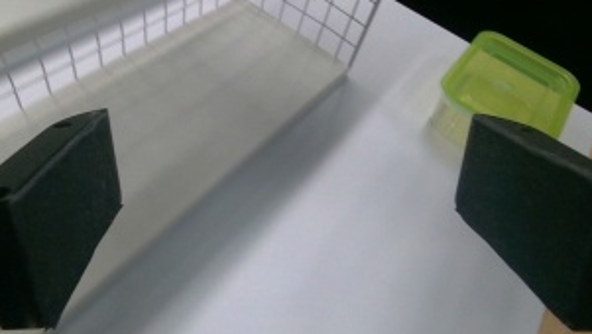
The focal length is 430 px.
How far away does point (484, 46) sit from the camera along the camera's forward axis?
1.590 feet

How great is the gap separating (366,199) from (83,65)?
10.85 inches

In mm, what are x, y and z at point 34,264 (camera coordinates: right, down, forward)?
(-43, 16, 68)

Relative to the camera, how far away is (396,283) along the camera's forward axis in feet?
1.077

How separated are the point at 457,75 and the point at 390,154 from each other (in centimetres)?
10.2

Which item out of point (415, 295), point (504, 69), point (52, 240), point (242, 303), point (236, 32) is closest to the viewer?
point (52, 240)

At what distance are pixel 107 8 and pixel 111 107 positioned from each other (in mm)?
217

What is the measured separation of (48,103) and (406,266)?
1.011 feet

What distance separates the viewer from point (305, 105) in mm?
392

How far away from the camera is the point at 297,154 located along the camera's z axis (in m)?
0.374

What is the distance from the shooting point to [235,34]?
426mm

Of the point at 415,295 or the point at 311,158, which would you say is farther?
the point at 311,158

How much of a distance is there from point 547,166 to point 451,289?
0.925 feet

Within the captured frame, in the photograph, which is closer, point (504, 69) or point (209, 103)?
point (209, 103)

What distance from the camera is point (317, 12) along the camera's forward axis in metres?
0.504

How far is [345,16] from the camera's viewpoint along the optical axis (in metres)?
0.514

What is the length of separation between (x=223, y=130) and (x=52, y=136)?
0.270 m

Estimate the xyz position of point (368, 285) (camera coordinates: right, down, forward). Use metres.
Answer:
(0.052, 0.086, 0.321)

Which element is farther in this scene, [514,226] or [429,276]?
[429,276]

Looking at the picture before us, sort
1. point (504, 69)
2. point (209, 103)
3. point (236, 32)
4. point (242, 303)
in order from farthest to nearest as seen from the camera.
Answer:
1. point (504, 69)
2. point (236, 32)
3. point (209, 103)
4. point (242, 303)

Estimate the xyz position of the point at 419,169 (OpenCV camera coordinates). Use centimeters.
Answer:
(11.2, 0.2, 40.2)

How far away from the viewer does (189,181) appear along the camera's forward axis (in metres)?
0.314

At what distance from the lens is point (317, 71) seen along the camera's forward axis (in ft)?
1.384
